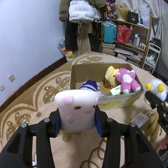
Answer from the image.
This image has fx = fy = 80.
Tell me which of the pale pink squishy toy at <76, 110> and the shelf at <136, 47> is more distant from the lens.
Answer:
shelf
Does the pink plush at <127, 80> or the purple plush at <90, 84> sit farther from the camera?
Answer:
purple plush
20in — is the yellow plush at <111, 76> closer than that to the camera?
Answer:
Yes
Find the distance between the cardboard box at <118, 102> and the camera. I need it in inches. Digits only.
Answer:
9.7
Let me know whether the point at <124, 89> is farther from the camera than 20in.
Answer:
No
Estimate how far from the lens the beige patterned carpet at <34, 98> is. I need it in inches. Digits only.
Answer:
13.1
